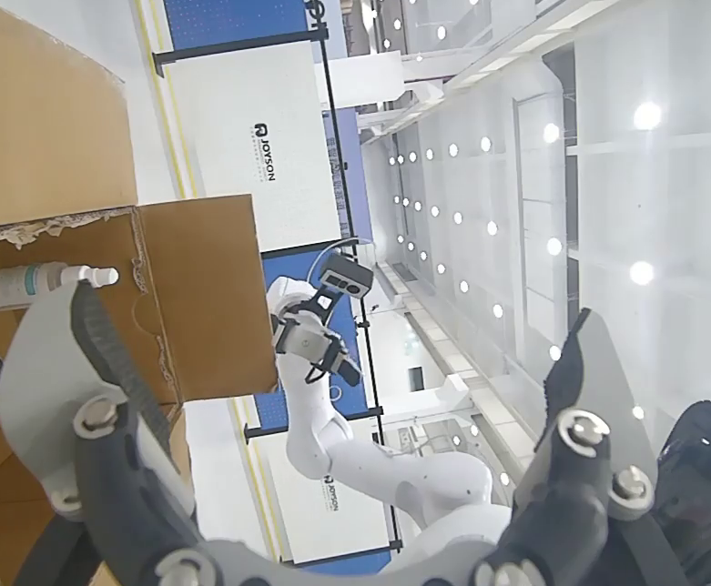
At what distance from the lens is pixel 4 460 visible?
407mm

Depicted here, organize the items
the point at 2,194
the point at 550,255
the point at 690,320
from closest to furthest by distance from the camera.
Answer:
the point at 2,194 < the point at 690,320 < the point at 550,255

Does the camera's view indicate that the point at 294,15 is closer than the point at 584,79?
Yes

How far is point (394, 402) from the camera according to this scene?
23.612ft

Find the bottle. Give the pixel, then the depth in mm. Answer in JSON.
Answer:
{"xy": [10, 285], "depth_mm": 380}

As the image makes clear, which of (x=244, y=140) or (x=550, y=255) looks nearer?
(x=244, y=140)

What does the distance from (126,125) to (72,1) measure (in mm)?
2038

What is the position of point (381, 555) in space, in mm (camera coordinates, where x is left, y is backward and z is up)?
(-217, -3533, -2158)

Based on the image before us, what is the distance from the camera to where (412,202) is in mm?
8300

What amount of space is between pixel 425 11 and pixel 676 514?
8.66 meters

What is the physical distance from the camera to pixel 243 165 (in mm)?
2852

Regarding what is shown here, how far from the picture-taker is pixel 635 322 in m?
4.63

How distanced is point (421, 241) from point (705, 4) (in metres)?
5.54

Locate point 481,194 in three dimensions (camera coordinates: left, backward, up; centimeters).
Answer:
(-199.1, -690.6, 156.5)

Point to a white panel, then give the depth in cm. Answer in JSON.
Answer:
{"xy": [252, 147], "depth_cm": 282.6}

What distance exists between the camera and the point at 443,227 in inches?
319.01

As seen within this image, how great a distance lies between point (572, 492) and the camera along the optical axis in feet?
0.23

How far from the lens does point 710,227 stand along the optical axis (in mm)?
3712

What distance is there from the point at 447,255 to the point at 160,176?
6251mm
